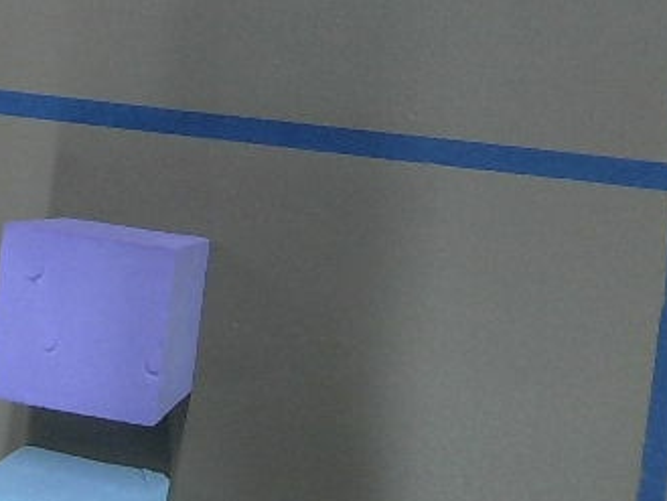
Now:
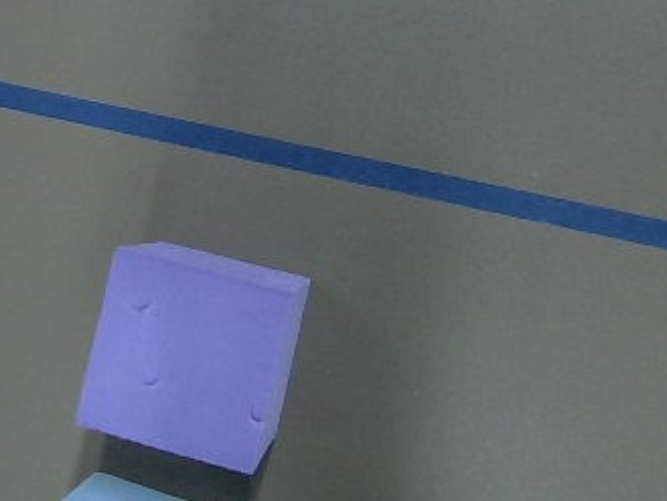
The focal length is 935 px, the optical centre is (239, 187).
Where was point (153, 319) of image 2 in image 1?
[47, 288]
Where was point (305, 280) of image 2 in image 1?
[202, 240]
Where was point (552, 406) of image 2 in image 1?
[449, 337]
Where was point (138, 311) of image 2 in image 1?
[33, 282]
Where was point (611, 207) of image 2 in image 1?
[487, 142]
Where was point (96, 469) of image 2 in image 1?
[23, 443]
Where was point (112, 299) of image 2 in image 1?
[7, 273]
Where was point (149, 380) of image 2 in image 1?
[48, 347]
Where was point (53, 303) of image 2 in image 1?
out of view
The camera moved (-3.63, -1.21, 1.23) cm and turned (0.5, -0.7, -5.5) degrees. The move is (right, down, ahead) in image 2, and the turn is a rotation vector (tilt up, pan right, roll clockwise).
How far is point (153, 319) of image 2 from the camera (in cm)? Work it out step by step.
In image 1: (47, 288)
Lens distortion: small
Corrected for the turn = (47, 288) rotated by (-0.5, 0.7, 5.5) degrees = (50, 278)
Parallax in x = 50 - 153 = -103 px
Pixels from centre = 50 - 239 = -189 px
Depth = (focal length · move right - pixels from centre · move ahead) / parallax = (935 · (-3.63) - (-189) · 1.23) / (-103) = (-3394.05 - (-232.47)) / (-103) = -3161.58 / (-103) = 30.7 cm
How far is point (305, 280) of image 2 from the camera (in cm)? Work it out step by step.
In image 1: (202, 240)
Lens distortion: small
Corrected for the turn = (202, 240) rotated by (-0.5, 0.7, 5.5) degrees = (208, 245)
Parallax in x = 208 - 305 = -97 px
Pixels from centre = 208 - 239 = -31 px
Depth = (focal length · move right - pixels from centre · move ahead) / parallax = (935 · (-3.63) - (-31) · 1.23) / (-97) = (-3394.05 - (-38.13)) / (-97) = -3355.92 / (-97) = 34.6 cm
